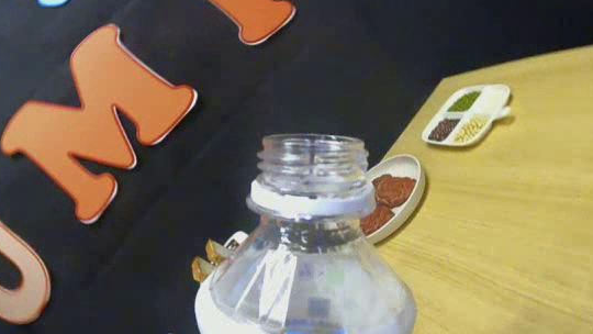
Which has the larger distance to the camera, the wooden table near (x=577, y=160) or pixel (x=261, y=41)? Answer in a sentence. Of the wooden table near (x=577, y=160) and pixel (x=261, y=41), the more remote from the camera is pixel (x=261, y=41).
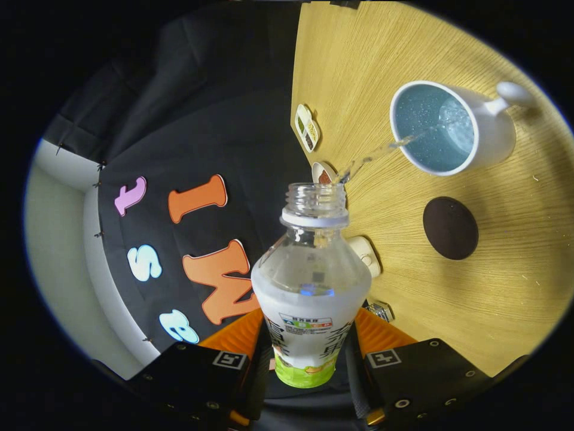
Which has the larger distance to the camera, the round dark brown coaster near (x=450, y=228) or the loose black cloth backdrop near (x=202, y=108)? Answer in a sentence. Of the round dark brown coaster near (x=450, y=228) and the loose black cloth backdrop near (x=202, y=108), the more remote from the camera is the loose black cloth backdrop.
